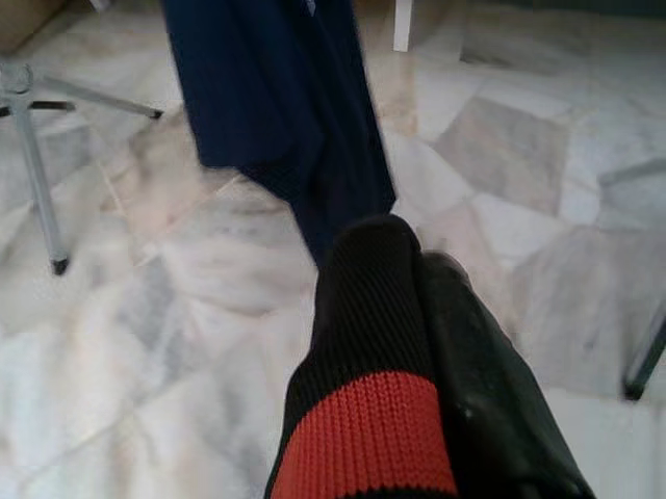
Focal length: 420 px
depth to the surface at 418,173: 0.891 meters
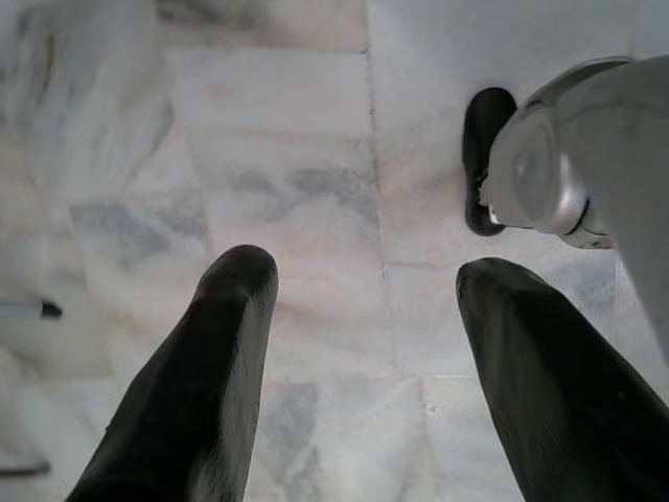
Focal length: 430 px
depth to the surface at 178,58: 0.610 meters
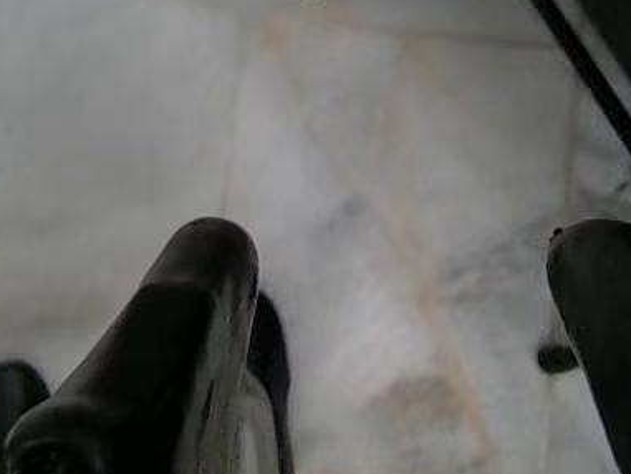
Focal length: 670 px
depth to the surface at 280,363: 0.619 meters
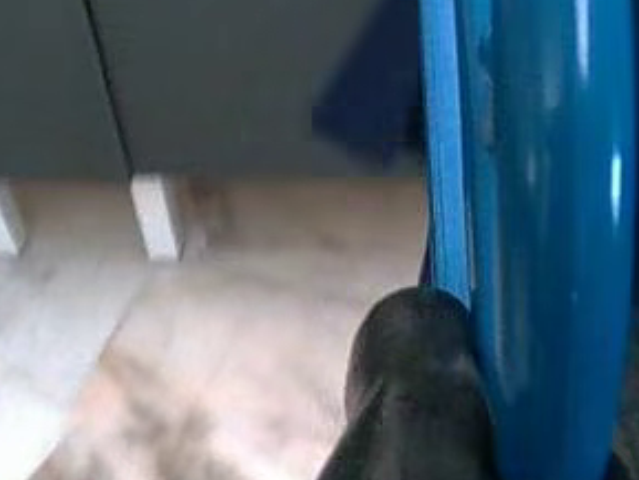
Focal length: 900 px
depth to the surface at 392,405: 0.065 meters
